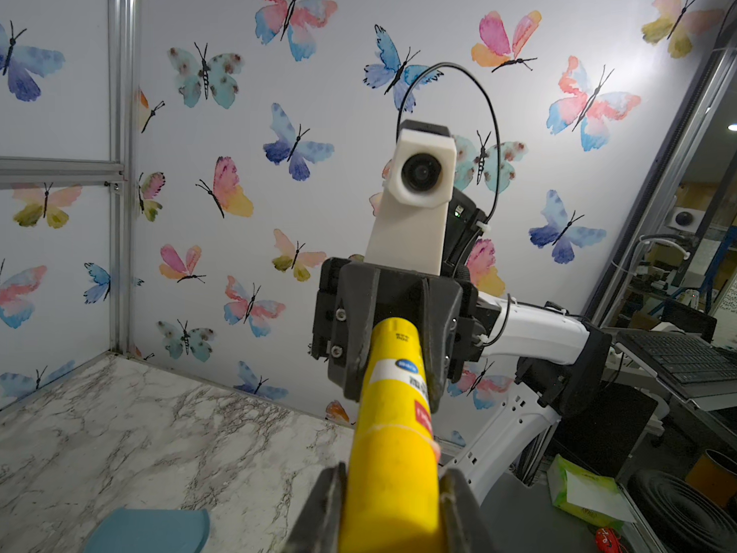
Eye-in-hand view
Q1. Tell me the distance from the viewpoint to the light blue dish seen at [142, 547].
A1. 47.3 cm

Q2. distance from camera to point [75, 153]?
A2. 63.4 cm

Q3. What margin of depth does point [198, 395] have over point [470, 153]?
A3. 12.6 cm

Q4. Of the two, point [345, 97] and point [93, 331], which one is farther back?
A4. point [93, 331]

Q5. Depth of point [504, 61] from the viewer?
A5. 59.2 cm

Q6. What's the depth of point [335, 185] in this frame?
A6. 68.7 cm

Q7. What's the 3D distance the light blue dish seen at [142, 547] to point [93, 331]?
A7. 47.4 cm

